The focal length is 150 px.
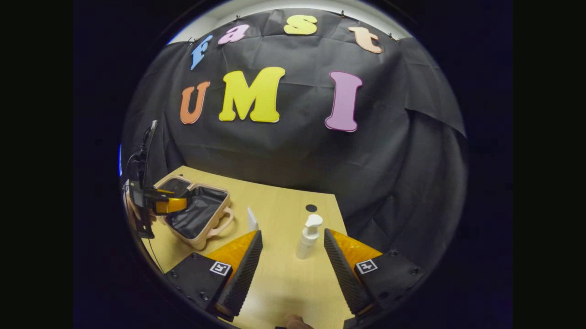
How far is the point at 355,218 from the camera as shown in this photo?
2.766ft

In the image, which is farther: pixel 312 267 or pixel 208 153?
pixel 208 153

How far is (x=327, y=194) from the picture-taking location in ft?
2.495

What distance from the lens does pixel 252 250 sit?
4.00 inches

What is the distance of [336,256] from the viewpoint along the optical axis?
3.76 inches

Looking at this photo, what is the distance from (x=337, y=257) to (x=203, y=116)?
2.988ft

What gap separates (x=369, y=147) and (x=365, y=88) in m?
0.342

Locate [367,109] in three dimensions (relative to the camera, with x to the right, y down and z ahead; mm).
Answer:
(349, -316, 579)

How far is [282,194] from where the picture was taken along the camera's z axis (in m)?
0.712

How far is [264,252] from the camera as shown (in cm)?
38.1

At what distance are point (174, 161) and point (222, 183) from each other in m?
0.536

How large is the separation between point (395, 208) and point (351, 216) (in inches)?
11.61

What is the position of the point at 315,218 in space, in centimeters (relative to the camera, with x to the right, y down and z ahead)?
(4.8, 13.6, 32.2)

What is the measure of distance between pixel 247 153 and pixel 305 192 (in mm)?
379

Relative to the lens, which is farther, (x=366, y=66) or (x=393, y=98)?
(x=393, y=98)

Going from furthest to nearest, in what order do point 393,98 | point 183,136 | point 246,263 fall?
point 183,136
point 393,98
point 246,263

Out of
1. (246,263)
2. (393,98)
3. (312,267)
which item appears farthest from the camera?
(393,98)

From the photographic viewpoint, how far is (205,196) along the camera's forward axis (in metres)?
0.560

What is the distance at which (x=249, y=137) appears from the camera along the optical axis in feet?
2.194

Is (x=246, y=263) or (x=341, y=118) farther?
(x=341, y=118)

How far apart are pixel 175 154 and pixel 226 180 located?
54.3 cm

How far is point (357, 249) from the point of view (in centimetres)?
9.6

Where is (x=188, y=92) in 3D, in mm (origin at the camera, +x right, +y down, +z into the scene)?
(-684, -550, 616)
